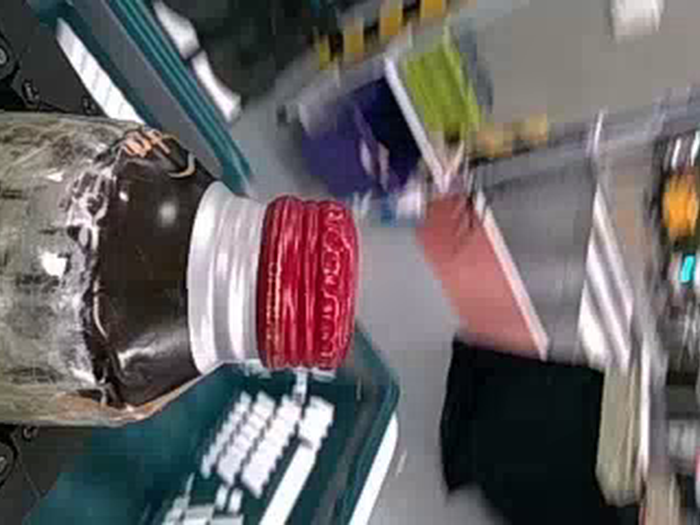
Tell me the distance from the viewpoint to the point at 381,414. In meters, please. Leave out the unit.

0.45

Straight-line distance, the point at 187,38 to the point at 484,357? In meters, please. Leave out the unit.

1.59

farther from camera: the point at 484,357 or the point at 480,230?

point at 480,230

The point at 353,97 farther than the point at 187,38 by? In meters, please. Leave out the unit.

0.29

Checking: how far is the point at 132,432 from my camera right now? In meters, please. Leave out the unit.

0.51

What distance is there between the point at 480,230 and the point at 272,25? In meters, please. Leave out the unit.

1.75

